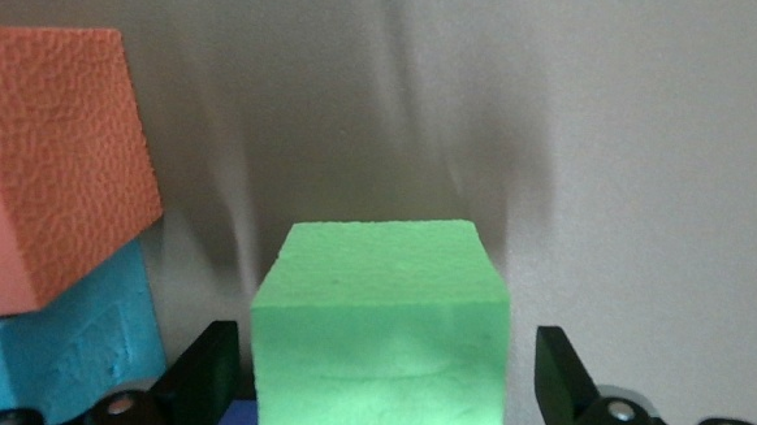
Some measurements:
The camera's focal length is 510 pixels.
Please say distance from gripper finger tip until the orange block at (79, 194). 3.9 in
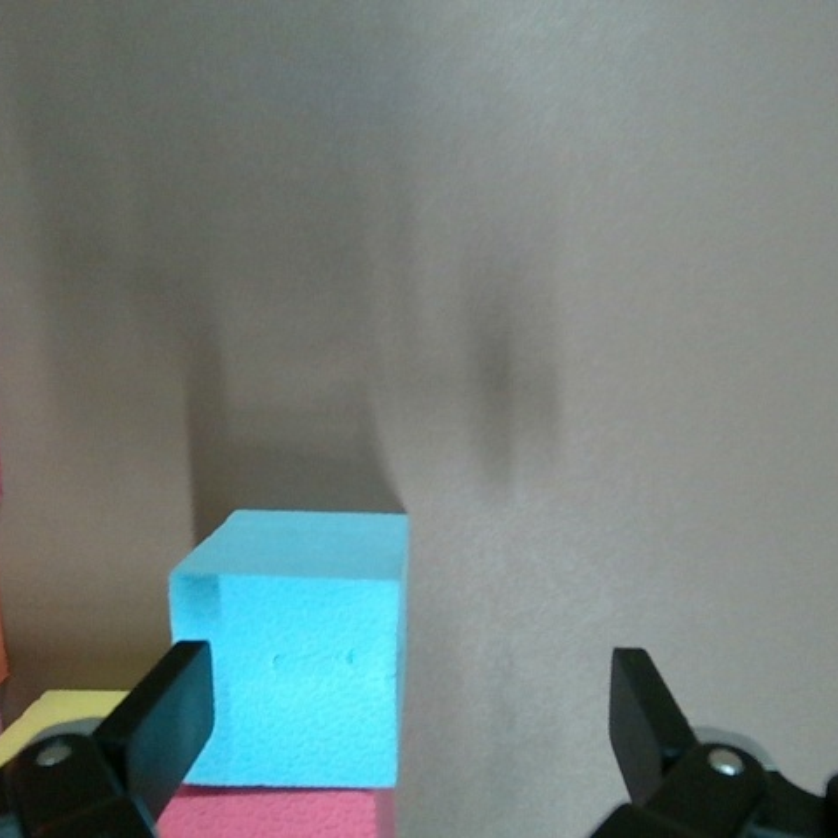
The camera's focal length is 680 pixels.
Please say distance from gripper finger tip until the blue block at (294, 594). 1.4 in
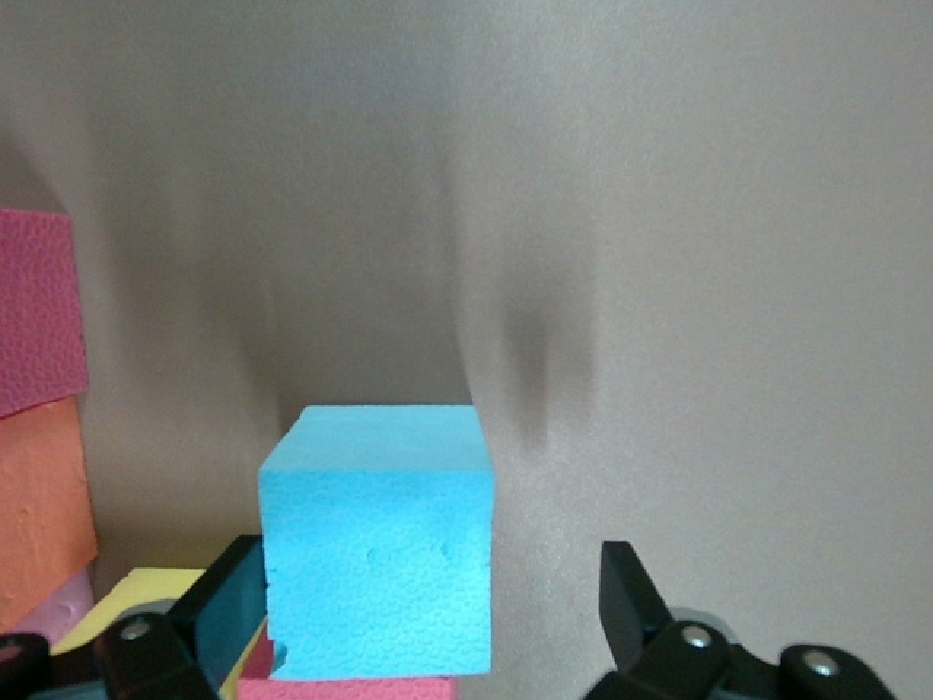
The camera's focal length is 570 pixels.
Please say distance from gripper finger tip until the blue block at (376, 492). 1.7 in
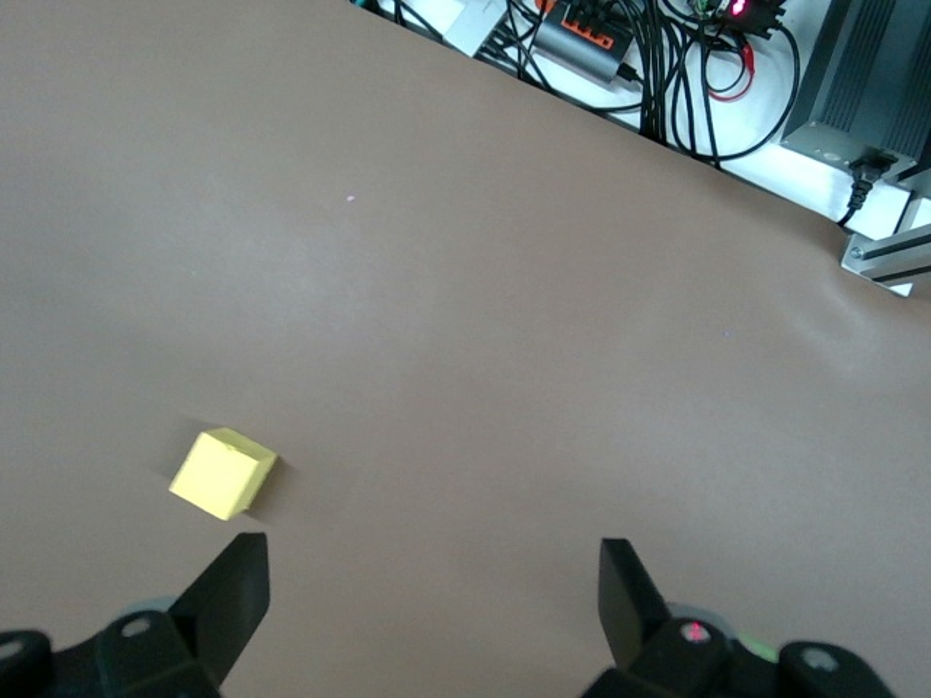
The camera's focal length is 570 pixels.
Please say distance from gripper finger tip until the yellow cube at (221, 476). 16.6 in
